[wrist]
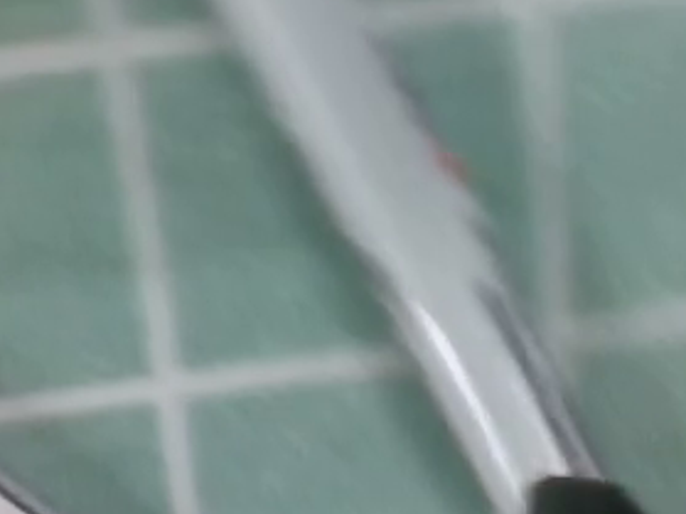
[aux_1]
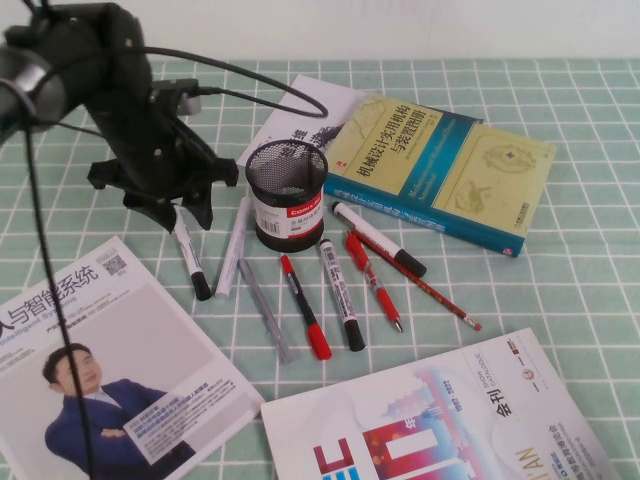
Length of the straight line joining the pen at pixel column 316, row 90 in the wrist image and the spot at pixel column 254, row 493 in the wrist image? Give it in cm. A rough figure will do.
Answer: 5 cm.
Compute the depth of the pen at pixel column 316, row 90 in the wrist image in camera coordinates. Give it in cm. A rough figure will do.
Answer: 15 cm.
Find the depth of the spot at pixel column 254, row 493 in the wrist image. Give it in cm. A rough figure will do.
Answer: 17 cm.
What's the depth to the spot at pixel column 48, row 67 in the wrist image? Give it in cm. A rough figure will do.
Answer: 15 cm.
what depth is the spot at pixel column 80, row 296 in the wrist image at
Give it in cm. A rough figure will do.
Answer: 16 cm.
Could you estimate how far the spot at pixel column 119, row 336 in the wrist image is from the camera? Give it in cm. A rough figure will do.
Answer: 16 cm.
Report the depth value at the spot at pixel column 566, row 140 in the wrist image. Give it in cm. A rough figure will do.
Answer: 16 cm.
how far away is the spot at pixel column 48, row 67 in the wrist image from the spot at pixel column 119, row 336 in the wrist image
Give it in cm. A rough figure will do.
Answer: 3 cm.
